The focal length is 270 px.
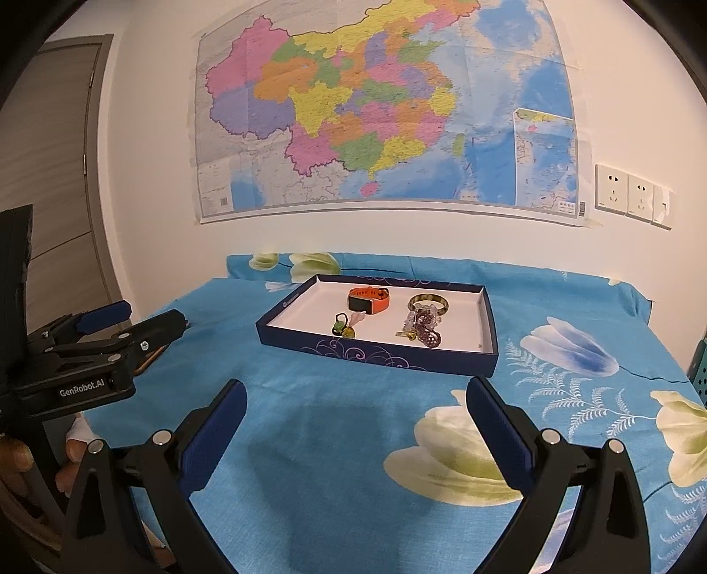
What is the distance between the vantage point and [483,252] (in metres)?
0.47

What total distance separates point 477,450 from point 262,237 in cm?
61.4

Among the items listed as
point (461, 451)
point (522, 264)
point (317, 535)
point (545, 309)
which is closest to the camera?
point (317, 535)

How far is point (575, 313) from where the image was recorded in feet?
1.15

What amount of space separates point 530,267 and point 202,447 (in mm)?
545

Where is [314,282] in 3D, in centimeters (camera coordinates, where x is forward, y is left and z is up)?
(49.1, 7.4, 4.1)

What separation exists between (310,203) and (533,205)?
0.45 m

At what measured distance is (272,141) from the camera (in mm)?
504

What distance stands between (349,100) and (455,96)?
0.20 metres

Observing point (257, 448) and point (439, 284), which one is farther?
point (439, 284)

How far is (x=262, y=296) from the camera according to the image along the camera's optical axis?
1.636ft

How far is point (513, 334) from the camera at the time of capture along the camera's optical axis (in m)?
0.32

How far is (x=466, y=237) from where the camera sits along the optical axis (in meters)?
0.47

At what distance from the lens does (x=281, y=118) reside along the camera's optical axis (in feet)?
1.55

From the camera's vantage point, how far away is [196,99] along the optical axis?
499 millimetres

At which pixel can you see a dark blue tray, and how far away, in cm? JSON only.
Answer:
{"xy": [376, 353], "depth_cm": 29.5}

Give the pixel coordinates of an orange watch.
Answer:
[368, 299]

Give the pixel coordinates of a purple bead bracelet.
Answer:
(424, 331)

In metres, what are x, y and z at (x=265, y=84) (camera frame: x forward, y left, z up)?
(0.439, 0.204, 0.505)

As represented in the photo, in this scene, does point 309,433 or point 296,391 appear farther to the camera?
point 296,391

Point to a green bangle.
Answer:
(429, 303)
